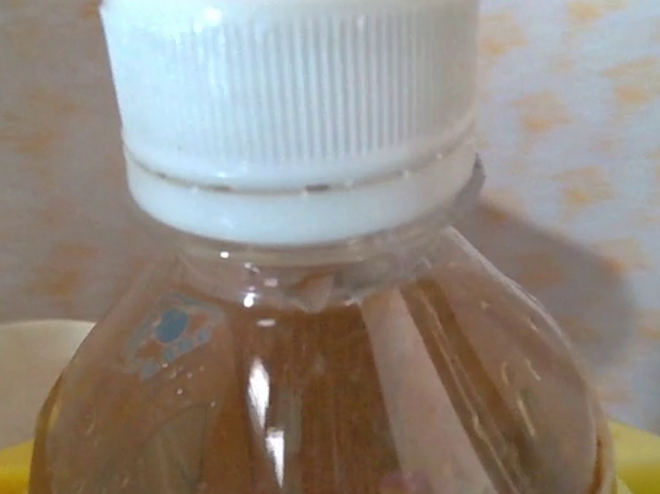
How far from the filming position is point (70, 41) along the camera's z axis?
1.087ft

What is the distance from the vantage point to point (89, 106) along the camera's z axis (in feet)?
1.205

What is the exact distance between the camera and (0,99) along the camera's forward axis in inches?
12.17

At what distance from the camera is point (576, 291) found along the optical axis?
0.686 meters

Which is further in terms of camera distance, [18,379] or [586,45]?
[586,45]

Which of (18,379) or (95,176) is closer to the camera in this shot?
(18,379)

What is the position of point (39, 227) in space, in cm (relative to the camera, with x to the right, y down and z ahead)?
(-19.5, -1.3, 37.9)

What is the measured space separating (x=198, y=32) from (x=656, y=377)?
2.523 feet

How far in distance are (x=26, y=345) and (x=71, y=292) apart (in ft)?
0.283

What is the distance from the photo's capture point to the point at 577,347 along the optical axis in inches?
28.52

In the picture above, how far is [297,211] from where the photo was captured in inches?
2.66

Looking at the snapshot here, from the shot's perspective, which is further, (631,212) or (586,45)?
(631,212)

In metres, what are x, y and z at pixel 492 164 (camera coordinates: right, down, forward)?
(0.186, -0.095, 0.658)

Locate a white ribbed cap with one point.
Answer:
[291, 79]

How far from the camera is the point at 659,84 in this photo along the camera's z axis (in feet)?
1.740

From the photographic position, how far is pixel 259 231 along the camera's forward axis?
6.9 centimetres

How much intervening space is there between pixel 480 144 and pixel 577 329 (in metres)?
0.262

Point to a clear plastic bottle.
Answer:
(314, 414)

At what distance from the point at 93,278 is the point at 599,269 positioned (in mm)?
537
